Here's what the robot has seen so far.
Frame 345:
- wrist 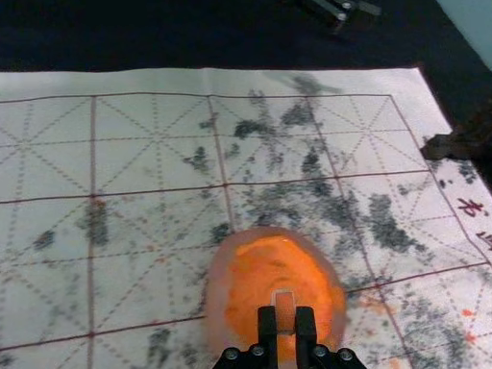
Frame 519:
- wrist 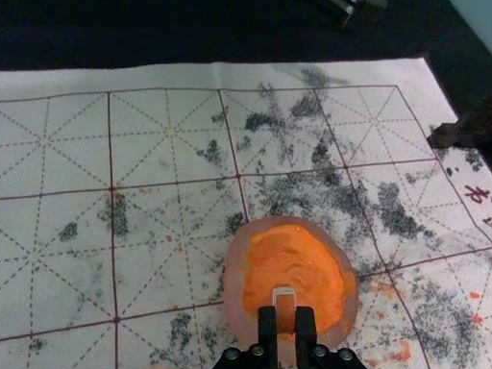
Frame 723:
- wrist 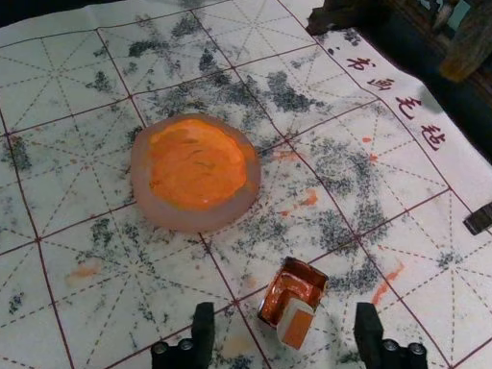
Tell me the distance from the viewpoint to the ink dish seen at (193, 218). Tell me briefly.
Along the camera's viewing axis, the ink dish seen at (193, 218) is 26.0 centimetres out.

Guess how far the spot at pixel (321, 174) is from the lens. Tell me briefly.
Along the camera's viewing axis, the spot at pixel (321, 174) is 29.4 centimetres out.

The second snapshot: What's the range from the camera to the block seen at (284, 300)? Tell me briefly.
The distance between the lens and the block seen at (284, 300) is 15.6 centimetres.

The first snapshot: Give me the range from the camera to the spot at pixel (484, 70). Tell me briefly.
The z-distance from the camera to the spot at pixel (484, 70) is 44.9 centimetres.

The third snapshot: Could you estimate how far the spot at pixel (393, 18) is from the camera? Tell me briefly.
The depth of the spot at pixel (393, 18) is 41.7 centimetres.

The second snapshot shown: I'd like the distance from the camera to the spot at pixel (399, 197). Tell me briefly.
The range from the camera to the spot at pixel (399, 197) is 32.3 centimetres.

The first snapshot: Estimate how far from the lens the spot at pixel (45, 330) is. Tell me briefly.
The spot at pixel (45, 330) is at a depth of 22.9 centimetres.

